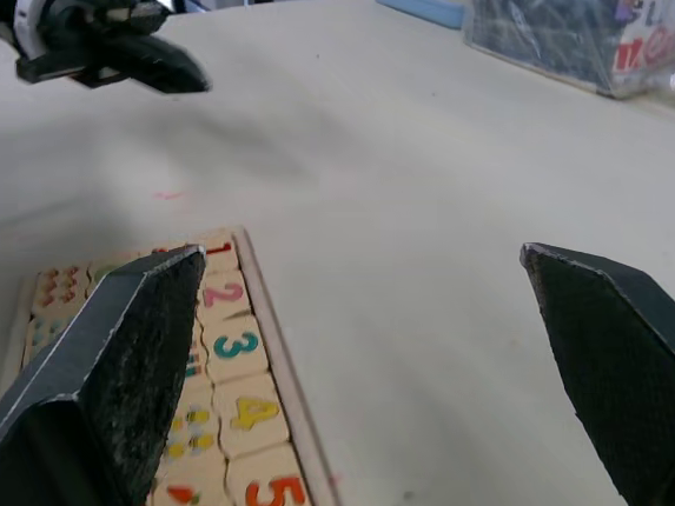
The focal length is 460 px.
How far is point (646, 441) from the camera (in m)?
0.07
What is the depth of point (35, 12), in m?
0.28
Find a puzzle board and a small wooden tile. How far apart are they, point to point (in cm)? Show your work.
Puzzle board: at (242, 455), depth ~ 18.4 cm
Small wooden tile: at (246, 403), depth ~ 20.1 cm
Offset across the image ~ 1.5 cm
Depth offset = 20.1 - 18.4 = 1.7 cm
Total distance = sqrt(offset across the image**2 + depth offset**2) = sqrt(1.5**2 + 1.7**2) = 2.3 cm
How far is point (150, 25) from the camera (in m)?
0.30
